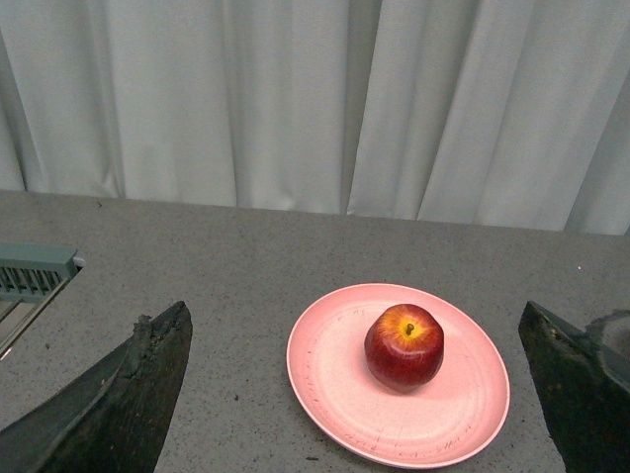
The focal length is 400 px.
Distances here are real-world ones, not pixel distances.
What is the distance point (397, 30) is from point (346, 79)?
97 mm

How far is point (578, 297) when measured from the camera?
0.558m

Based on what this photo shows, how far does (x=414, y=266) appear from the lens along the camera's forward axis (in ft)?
1.953

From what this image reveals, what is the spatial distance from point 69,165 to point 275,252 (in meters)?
0.420

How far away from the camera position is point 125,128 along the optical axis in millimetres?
661

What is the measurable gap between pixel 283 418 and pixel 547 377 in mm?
332

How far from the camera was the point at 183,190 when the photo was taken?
71.7cm

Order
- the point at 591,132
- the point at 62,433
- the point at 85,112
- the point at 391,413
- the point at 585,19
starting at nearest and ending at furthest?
the point at 62,433 < the point at 391,413 < the point at 585,19 < the point at 591,132 < the point at 85,112

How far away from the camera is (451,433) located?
366 mm

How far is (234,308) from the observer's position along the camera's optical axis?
19.67 inches

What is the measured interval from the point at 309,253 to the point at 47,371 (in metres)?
0.357

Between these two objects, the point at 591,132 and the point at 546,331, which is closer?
the point at 546,331

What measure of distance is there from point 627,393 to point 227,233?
614 mm

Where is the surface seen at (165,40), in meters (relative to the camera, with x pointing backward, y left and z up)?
(-0.581, 0.220, 0.289)

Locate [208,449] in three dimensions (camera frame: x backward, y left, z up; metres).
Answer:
(-0.347, 0.095, -0.190)

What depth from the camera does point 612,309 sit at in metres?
0.541

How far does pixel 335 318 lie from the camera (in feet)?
1.551

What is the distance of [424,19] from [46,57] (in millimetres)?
565

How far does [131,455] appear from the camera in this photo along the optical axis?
73mm

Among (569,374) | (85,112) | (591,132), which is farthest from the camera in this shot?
(85,112)

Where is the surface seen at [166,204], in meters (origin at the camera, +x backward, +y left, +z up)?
(-0.719, 0.271, 0.058)

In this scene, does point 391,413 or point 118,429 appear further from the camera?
point 391,413

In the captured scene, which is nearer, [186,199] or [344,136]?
[344,136]
